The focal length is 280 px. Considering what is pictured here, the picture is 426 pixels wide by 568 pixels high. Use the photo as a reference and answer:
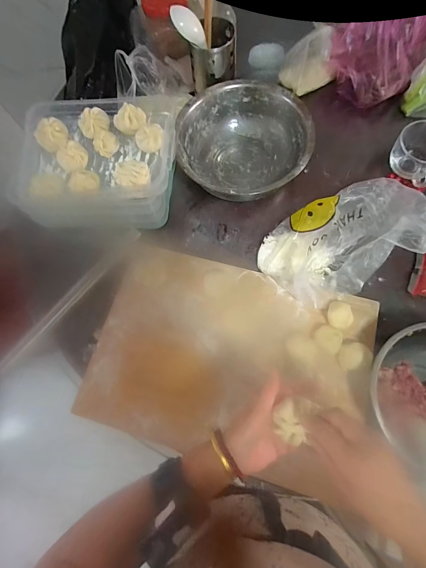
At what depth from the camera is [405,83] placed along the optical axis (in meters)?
0.656

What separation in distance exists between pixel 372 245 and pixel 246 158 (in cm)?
35.0

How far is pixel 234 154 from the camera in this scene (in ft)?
2.247

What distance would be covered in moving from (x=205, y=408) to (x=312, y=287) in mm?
291

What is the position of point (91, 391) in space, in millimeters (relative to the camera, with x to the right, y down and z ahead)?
(-223, 197, 520)

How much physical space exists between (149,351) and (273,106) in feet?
1.955

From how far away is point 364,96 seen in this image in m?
0.678

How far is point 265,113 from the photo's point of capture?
658mm

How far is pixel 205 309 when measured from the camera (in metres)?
0.553

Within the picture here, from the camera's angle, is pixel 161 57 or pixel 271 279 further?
pixel 161 57

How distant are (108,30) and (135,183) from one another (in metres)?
0.466

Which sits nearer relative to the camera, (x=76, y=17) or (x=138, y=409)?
(x=138, y=409)

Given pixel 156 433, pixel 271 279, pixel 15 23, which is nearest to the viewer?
pixel 156 433

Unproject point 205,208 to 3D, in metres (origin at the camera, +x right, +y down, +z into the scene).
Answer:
(-0.017, -0.172, 0.646)

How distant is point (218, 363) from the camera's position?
528mm

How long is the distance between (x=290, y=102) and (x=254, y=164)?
0.455ft

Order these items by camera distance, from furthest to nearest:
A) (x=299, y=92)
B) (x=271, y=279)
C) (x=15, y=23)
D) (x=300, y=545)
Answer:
(x=15, y=23)
(x=299, y=92)
(x=271, y=279)
(x=300, y=545)

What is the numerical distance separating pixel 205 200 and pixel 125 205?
0.601 ft

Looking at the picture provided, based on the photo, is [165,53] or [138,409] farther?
[165,53]

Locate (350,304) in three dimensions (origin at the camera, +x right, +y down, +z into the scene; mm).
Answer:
(259, 39, 532)

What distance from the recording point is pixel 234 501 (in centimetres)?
39.3

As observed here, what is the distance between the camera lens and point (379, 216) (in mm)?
521

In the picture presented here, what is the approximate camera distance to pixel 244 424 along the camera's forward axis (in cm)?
33.5
